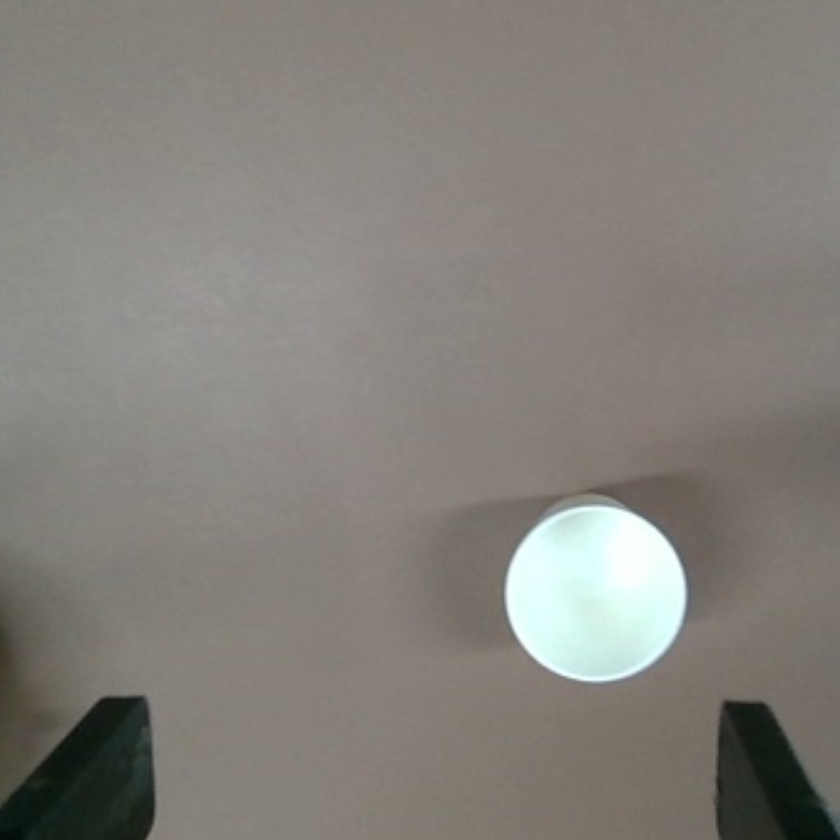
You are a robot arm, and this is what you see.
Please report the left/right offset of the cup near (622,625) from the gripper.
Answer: 7 cm to the right.
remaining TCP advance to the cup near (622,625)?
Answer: 27 cm.
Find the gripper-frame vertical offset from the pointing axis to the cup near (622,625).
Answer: 7 cm down.
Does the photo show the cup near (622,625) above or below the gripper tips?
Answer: Above.
